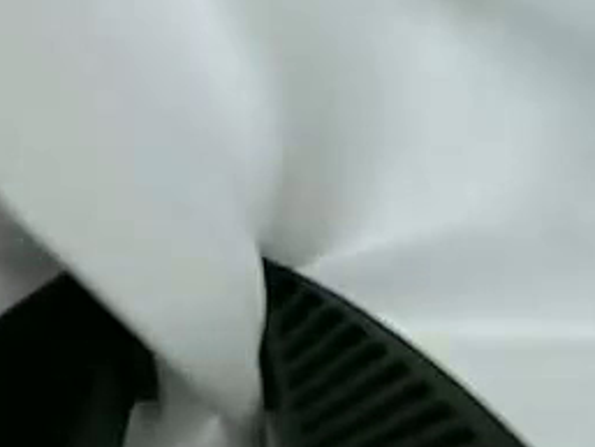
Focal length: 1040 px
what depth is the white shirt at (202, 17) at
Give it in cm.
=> 15.1 cm
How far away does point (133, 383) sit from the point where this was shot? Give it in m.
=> 0.140 m
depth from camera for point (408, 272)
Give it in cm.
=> 16.7 cm
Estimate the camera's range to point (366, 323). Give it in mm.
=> 137 mm
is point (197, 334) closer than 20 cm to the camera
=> yes
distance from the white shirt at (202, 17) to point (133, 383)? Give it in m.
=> 0.053 m
